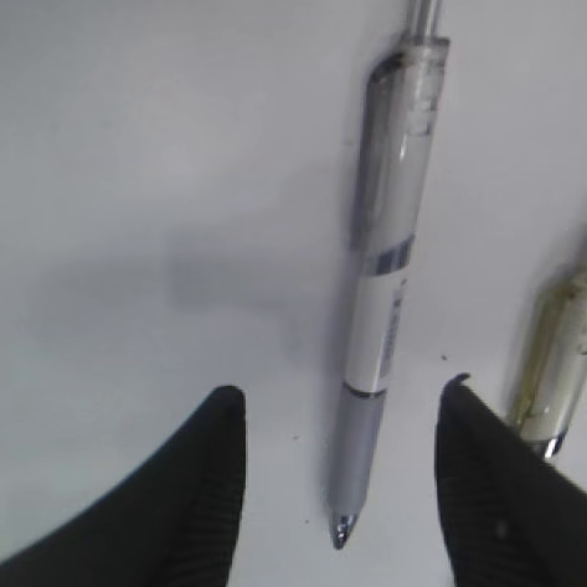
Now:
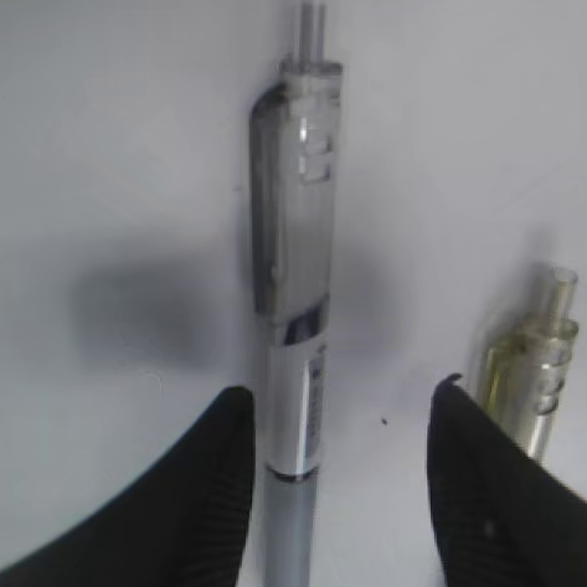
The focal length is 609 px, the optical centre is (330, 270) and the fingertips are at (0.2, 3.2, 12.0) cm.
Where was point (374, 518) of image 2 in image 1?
[428, 443]
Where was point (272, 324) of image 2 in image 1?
[363, 258]
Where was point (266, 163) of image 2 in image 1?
[378, 118]
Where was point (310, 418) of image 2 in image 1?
[387, 343]
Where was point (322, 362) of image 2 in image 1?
[402, 294]
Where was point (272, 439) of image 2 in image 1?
[352, 360]
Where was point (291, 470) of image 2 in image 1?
[366, 389]
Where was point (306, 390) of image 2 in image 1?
[387, 317]
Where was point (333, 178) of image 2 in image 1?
[431, 133]
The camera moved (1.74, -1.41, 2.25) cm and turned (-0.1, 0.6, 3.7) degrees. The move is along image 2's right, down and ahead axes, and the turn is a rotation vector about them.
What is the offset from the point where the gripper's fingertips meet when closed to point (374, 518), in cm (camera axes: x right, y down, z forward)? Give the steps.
Match in image 1: (428, 443)
Lens distortion: small
Without the rotation = (428, 443) rotated by (0.1, -0.6, -3.7) degrees = (432, 435)
Disparity in y = 435 - 518 = -83 px
Pixels from centre = 435 - 270 = 165 px
Depth = (focal length * move down - pixels from centre * move ahead) / disparity = (609 * (-1.41) - 165 * 2.25) / (-83) = (-858.69 - 371.25) / (-83) = -1229.94 / (-83) = 14.8 cm
Right of the camera = (x - centre x) * depth / focal length = (374 - 330) * 14.8 / 609 = 1.1 cm
Down from the camera = (y - centre y) * depth / focal length = (518 - 270) * 14.8 / 609 = 6.0 cm
From the fingertips = (right, down, depth) - fingertips = (1.1, 6.0, 14.8) - (0.2, 3.2, 12.0) = (0.9, 2.8, 2.8) cm
Is that point where the fingertips would close? no
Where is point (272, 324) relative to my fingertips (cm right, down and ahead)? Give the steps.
Match in image 1: (363, 258)
Lens distortion: small
Without the rotation = (363, 258) rotated by (0.1, -0.6, -3.7) degrees = (356, 255)
Disparity in x = 356 - 272 = 84 px
Pixels from centre = 356 - 330 = 26 px
Depth = (focal length * move right - pixels from centre * move ahead) / disparity = (609 * 1.74 - 26 * 2.25) / 84 = (1059.66 - 58.5) / 84 = 1001.16 / 84 = 11.9 cm
Right of the camera = (x - centre x) * depth / focal length = (272 - 330) * 11.9 / 609 = -1.1 cm
Down from the camera = (y - centre y) * depth / focal length = (324 - 270) * 11.9 / 609 = 1.1 cm
From the fingertips = (right, down, depth) - fingertips = (-1.1, 1.1, 11.9) - (0.2, 3.2, 12.0) = (-1.3, -2.1, -0.1) cm
Is that point where the fingertips would close? no
